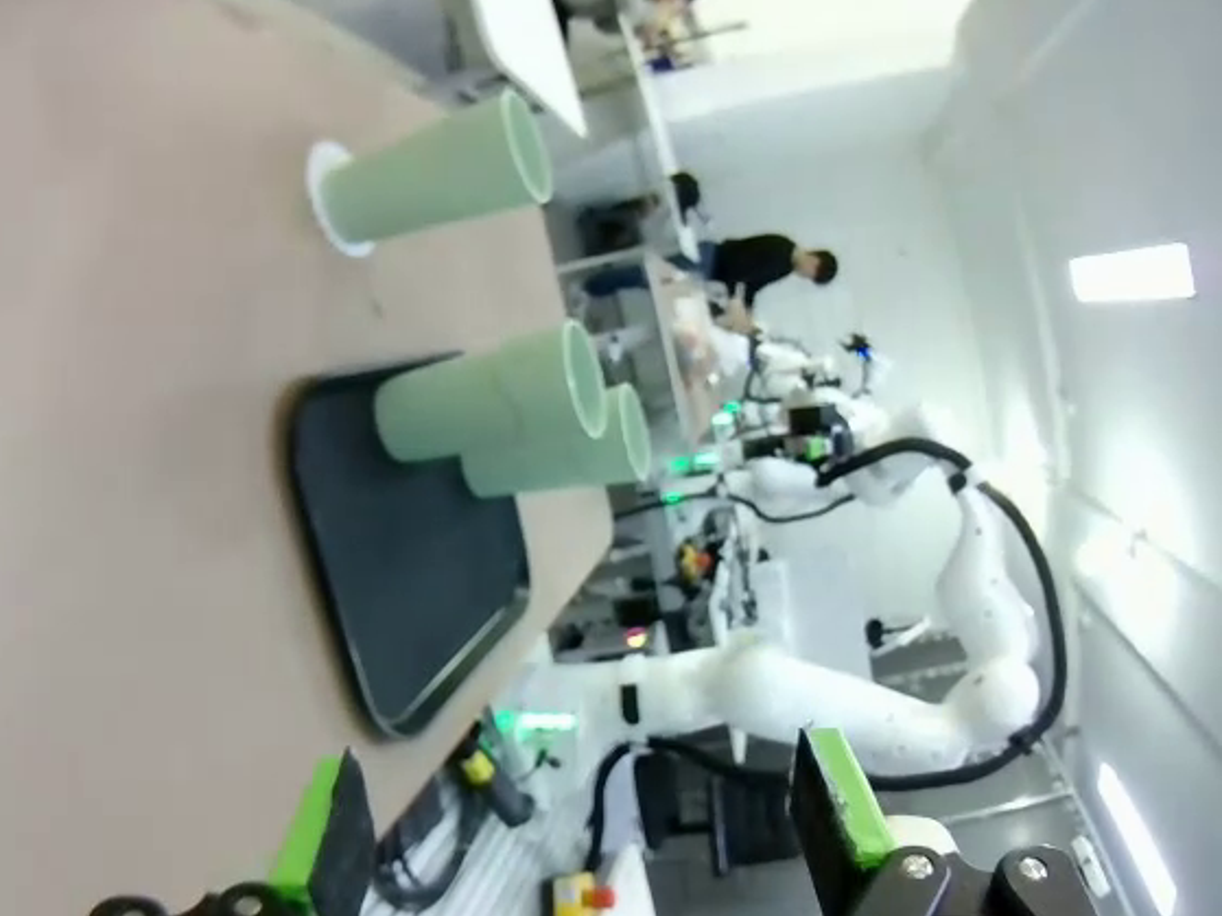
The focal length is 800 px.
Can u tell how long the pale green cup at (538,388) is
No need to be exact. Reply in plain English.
It's about 7 inches long.
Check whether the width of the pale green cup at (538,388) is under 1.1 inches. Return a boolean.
False
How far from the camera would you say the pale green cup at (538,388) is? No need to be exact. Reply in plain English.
Estimated at 21 inches.
